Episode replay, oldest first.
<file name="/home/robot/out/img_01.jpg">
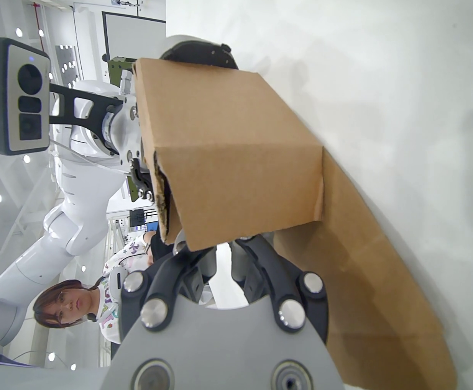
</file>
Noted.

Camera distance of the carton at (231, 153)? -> approx. 2.9 in
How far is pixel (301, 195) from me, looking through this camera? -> approx. 3.7 in
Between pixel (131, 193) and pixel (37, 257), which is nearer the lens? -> pixel (37, 257)
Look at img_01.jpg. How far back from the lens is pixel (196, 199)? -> approx. 2.9 in
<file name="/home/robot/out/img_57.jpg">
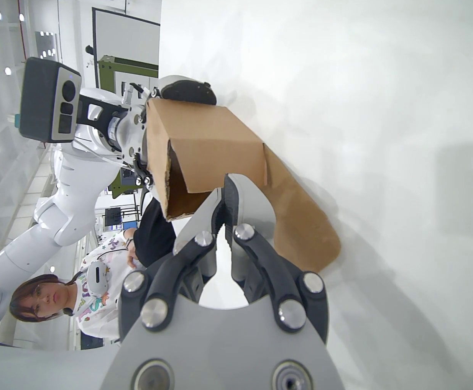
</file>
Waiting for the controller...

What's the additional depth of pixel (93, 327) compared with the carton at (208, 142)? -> approx. 24.6 in
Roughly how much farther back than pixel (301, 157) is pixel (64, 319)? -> approx. 143.2 in
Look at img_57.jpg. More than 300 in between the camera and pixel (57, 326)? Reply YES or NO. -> NO
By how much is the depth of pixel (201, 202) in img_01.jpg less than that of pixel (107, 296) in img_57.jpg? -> 28.3 in
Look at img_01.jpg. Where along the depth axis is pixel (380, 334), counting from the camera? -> approx. 3.1 in
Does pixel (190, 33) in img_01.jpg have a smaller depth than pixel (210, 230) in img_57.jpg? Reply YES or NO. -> NO
